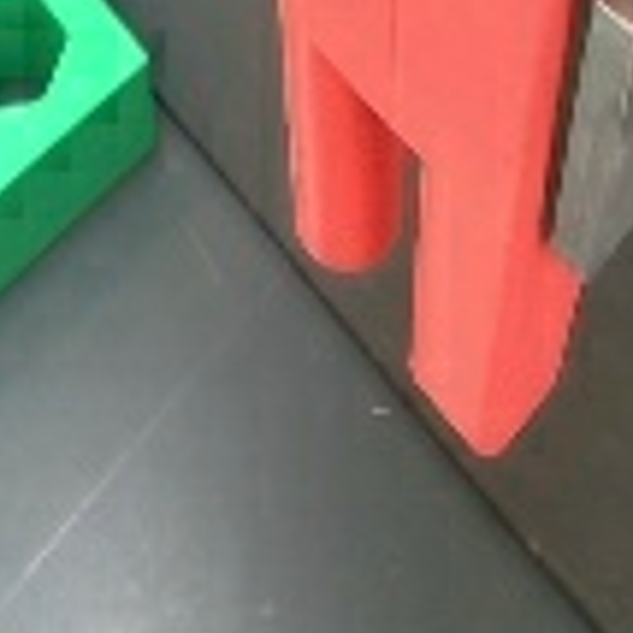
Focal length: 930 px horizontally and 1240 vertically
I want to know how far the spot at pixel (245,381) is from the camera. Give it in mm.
Around 410 millimeters

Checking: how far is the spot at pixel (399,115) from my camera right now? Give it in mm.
Around 142 millimeters

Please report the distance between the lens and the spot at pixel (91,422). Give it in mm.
Around 400 millimeters

